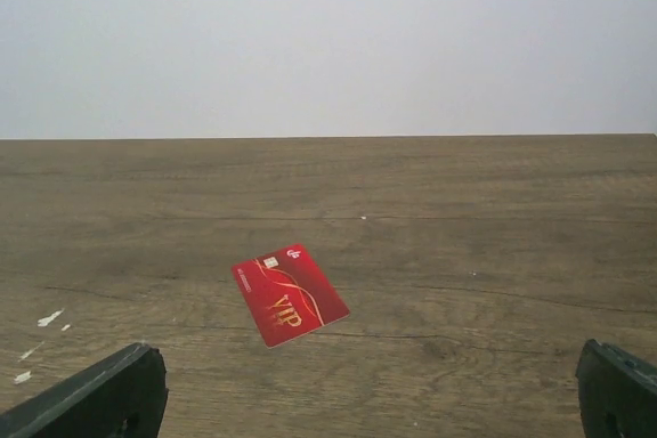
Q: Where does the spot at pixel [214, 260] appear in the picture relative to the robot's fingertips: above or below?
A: In the picture, the spot at pixel [214, 260] is above the robot's fingertips.
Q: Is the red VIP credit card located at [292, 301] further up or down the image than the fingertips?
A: The red VIP credit card located at [292, 301] is further up in the image.
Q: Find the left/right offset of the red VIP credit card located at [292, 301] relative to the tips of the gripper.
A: Roughly 4.9 cm left for the red VIP credit card located at [292, 301].
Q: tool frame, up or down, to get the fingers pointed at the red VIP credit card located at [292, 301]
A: In the gripper frame, pointing straight at the red VIP credit card located at [292, 301] requires the gripper to move down.
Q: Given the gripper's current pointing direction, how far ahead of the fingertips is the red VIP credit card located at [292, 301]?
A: 16.1 cm more.
